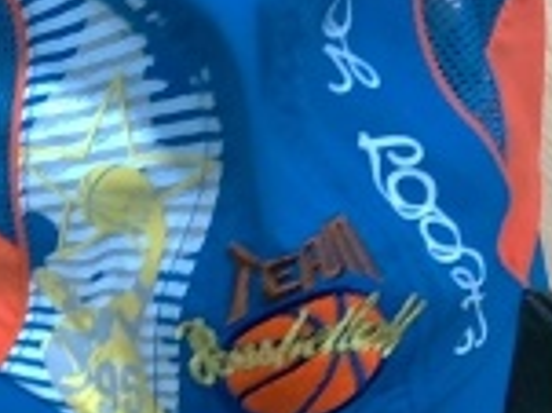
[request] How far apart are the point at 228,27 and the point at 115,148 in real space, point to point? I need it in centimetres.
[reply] 3.4
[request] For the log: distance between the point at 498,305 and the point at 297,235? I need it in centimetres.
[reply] 6.6
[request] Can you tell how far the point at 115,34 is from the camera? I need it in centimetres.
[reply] 13.8
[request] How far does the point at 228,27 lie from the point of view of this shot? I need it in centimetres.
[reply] 11.3
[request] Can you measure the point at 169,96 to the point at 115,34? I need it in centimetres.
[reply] 1.5
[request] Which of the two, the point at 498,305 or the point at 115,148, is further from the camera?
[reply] point at 498,305
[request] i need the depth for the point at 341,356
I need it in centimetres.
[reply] 14.0
